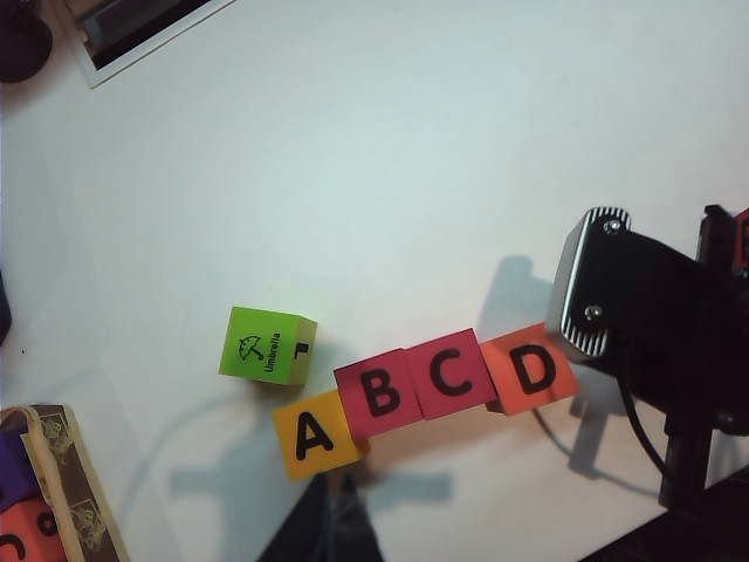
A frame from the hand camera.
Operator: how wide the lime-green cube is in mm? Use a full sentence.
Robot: For the lime-green cube, the width is 67 mm.
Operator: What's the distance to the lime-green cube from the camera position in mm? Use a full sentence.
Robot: Relative to the camera, the lime-green cube sits at a depth of 382 mm.
